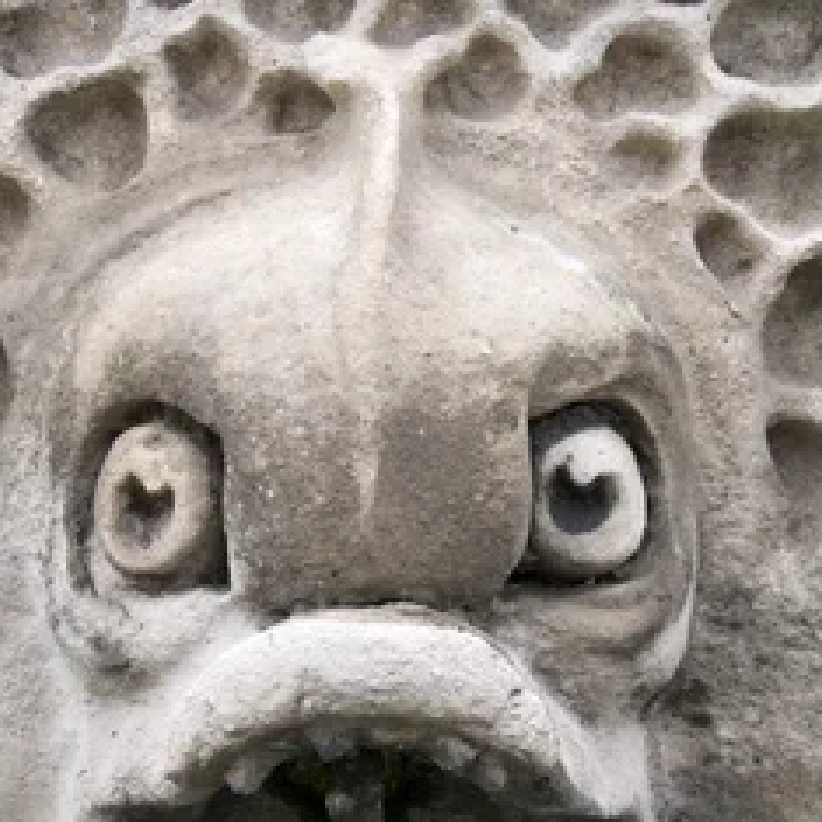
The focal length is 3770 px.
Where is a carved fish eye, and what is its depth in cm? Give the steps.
Position in the image: (585, 494)
Opposite edges: (585, 404), (585, 582)
Size in pixels = 582 - 404 = 178 px
Actual size ≈ 4.9 cm
Distance = focal length · actual size / size in pixels = 3770 · 4.9 / 178 = 103.8 cm
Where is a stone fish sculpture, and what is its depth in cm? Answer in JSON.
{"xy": [386, 603], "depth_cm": 101.2}
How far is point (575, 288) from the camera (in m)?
1.040
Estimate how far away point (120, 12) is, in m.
1.093
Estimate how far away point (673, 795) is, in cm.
107.9
